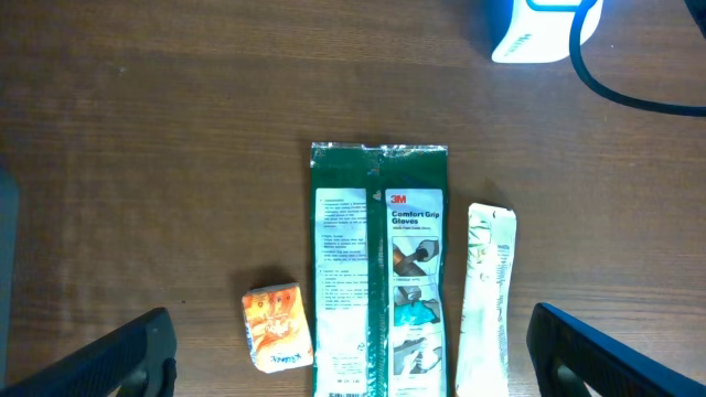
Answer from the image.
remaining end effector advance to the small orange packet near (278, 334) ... 0.168 meters.
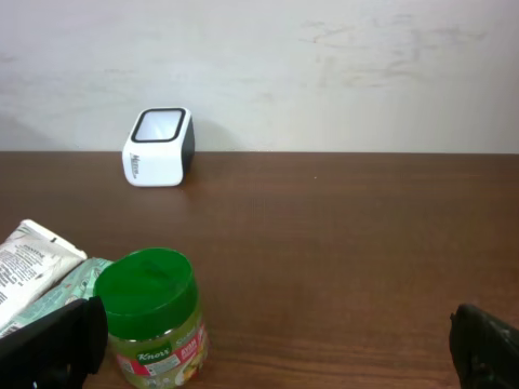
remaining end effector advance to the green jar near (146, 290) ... 0.109 meters.
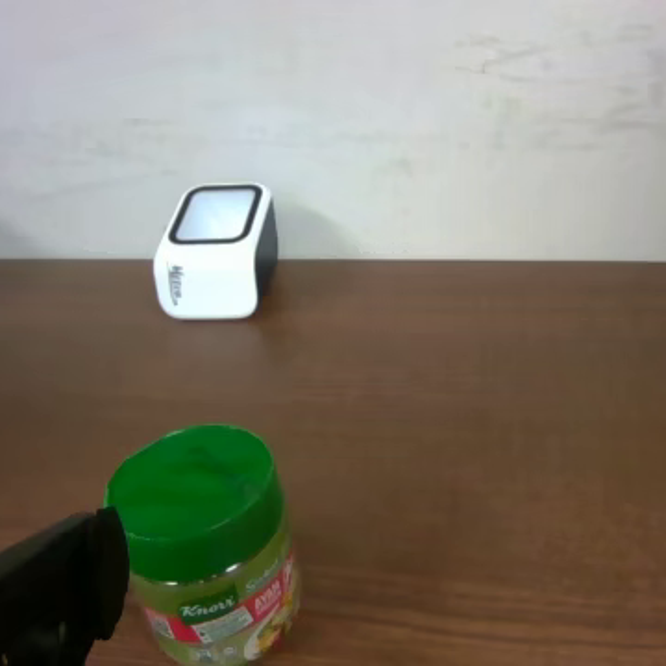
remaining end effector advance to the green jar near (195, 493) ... 0.111 meters.
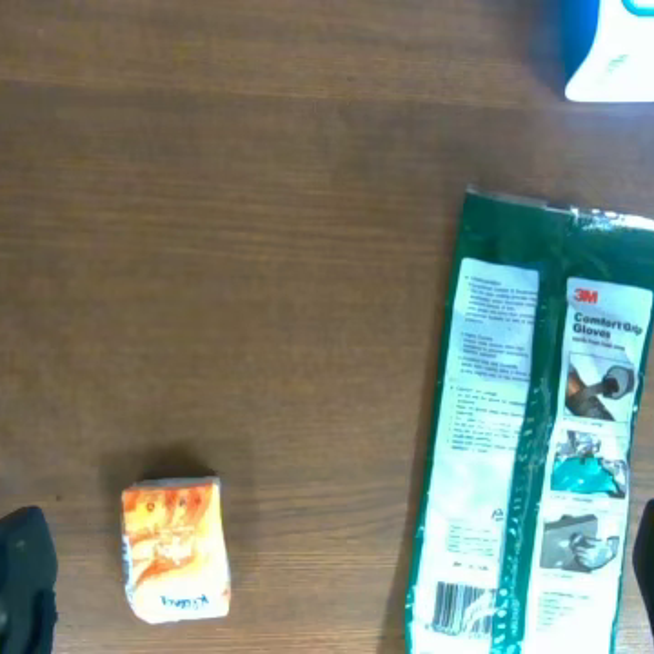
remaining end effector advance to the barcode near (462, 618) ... 0.173 meters.
